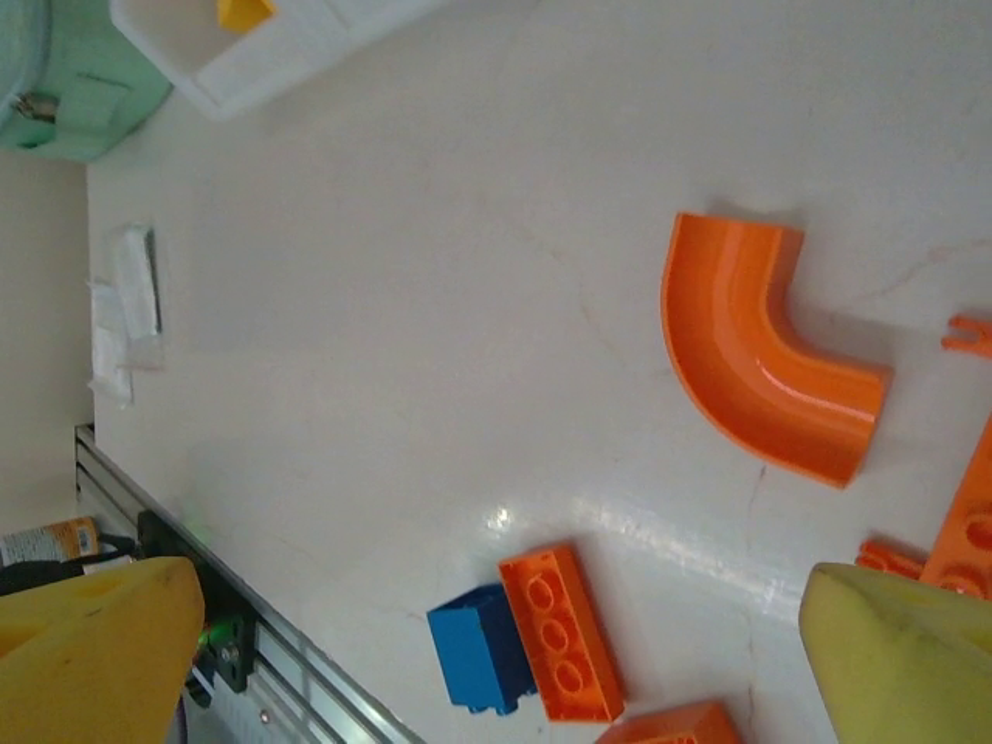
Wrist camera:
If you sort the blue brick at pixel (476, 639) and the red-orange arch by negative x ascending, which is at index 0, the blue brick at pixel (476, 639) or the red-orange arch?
The red-orange arch.
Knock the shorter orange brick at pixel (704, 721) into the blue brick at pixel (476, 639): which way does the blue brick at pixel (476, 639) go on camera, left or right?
Left.
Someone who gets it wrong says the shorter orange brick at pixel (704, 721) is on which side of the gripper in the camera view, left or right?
Left.
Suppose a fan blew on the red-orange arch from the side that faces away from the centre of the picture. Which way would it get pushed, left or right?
Left.
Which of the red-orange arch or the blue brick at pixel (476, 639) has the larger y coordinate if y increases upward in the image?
The red-orange arch.
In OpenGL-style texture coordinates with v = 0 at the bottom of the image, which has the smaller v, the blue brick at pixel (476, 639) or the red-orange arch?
The blue brick.
